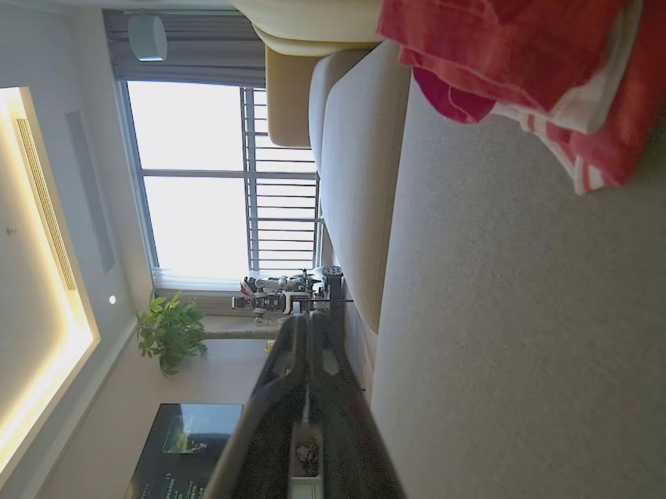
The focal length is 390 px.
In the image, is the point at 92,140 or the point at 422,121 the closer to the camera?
the point at 422,121

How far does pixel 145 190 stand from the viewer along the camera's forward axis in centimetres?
415.9

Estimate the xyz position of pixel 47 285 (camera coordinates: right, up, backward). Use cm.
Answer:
(-241.5, -29.2, -305.5)

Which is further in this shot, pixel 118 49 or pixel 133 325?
pixel 133 325

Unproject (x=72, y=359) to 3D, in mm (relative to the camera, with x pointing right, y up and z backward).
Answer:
(-2329, -977, -3182)

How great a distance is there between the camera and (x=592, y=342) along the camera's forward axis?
0.520ft

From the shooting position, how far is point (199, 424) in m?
2.90

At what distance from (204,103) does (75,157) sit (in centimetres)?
129.7

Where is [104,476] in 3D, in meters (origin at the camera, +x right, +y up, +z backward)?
(-1.669, -1.654, -2.513)

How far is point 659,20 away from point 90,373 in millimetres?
4220

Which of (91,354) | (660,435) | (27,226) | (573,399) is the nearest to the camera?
(660,435)

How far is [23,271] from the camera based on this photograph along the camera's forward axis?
2.78m

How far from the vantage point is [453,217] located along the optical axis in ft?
0.89

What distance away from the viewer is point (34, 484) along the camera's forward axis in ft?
7.77

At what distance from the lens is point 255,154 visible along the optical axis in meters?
4.09

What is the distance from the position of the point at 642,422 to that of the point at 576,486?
0.157 ft

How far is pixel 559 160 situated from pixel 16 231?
3.55 m

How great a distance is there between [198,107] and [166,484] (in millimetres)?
3349

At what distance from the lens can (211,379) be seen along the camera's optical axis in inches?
136.21

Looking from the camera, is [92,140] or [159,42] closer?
[159,42]

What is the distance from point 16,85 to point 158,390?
261.1 centimetres

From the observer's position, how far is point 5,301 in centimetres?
257.5

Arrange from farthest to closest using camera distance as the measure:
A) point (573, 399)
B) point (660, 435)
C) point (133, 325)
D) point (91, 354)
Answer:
point (133, 325), point (91, 354), point (573, 399), point (660, 435)
